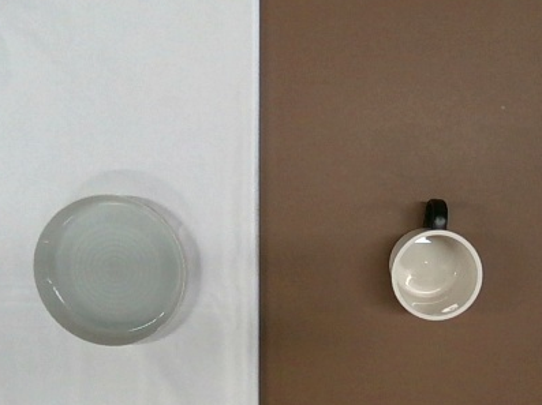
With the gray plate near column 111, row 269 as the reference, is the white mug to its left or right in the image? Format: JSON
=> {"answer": "right"}
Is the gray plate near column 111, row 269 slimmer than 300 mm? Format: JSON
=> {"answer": true}
